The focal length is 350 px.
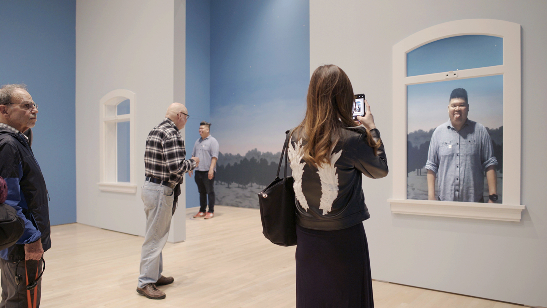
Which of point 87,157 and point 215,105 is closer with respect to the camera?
point 87,157

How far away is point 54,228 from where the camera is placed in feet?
21.0

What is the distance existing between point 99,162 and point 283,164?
13.7ft

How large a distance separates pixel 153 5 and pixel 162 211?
386cm

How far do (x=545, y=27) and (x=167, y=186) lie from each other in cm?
350

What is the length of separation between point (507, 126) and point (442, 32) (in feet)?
3.37

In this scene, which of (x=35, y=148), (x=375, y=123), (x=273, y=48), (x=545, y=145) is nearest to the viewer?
(x=545, y=145)

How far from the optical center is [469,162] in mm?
3195

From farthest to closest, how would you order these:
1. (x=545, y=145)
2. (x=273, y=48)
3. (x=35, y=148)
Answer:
(x=273, y=48) > (x=35, y=148) > (x=545, y=145)

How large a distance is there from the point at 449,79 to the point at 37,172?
3347 millimetres

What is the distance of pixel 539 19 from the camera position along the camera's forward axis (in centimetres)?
290

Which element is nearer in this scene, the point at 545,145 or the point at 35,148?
the point at 545,145

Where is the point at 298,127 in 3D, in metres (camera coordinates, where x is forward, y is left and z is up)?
(1.64, -0.12, 0.13)

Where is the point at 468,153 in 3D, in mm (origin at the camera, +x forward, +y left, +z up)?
(3205, -1787, 2)

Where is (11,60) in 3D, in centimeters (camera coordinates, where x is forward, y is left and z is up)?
(610, 456, 163)

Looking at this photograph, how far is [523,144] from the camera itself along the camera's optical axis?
2.96 m

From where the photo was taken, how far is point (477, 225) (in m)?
3.09

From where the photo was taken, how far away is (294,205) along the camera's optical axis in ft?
5.54

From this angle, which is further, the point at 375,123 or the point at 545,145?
the point at 375,123

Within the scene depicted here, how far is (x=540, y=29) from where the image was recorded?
2900 millimetres

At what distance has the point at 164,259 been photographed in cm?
439

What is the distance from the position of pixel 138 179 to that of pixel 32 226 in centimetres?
390

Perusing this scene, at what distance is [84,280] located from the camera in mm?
3617
